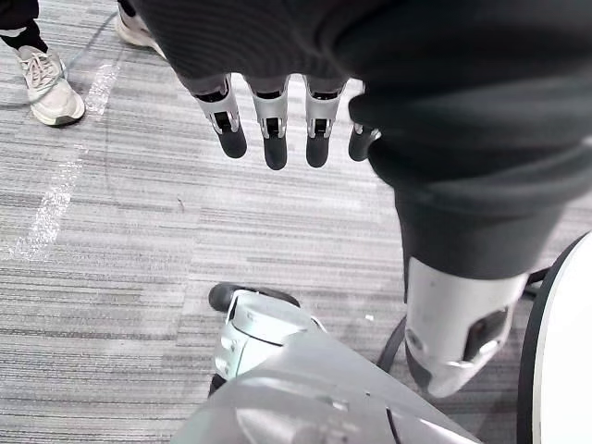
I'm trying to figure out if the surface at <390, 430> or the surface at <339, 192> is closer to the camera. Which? The surface at <390, 430>.
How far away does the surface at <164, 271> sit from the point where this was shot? ~0.604 m.
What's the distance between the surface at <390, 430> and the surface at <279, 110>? ~0.181 m.
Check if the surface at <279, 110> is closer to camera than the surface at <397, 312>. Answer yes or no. Yes.
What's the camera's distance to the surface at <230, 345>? ~0.273 m.
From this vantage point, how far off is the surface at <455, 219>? ~0.063 m.
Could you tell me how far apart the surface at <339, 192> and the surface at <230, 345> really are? ~0.565 m.
